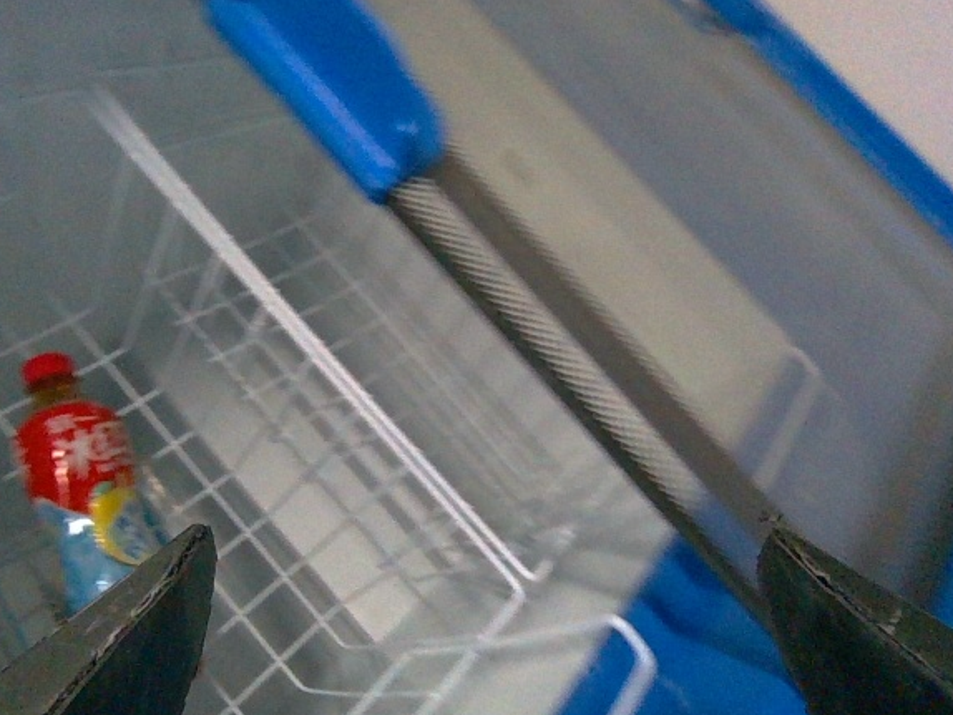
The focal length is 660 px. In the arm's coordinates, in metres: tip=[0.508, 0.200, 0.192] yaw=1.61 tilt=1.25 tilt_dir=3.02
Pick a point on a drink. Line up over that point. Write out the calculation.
Drink: at (78, 496)
Spot straight below the gripper: below the image
Offset right in the image ≈ -0.079 m
Offset up in the image ≈ 0.143 m
Image right, in the arm's axes = (cos(yaw), sin(yaw)) = (cos(1.61), sin(1.61)) = (-0.039, 0.999)
Image up, in the arm's axes = (-sin(yaw), cos(yaw)) = (-0.999, -0.039)
Move = offset right × image right + offset up × image up = -0.079 × (-0.039, 0.999) + 0.143 × (-0.999, -0.039) = (-0.140, -0.084) m
New position = tip + move = (0.508, 0.200) + (-0.140, -0.084) = (0.368, 0.116) m
Distance to move = √((-0.140)² + (-0.084)²) = 0.163 m
Lined up before moving (within 0.02 m)? 0.163 ≥ 0.02, so no
